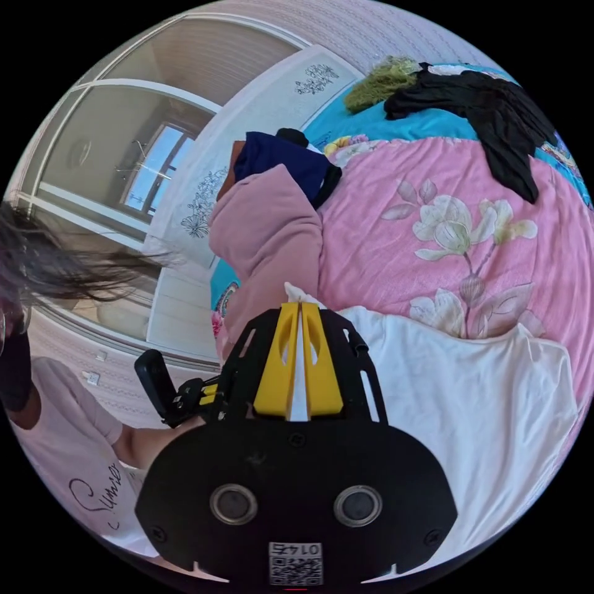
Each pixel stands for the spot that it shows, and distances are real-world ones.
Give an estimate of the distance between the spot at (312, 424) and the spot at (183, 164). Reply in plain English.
I get 104 centimeters.
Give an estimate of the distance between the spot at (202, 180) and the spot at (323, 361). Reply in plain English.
I get 96 centimeters.
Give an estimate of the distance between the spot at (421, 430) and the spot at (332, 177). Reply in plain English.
I get 42 centimeters.
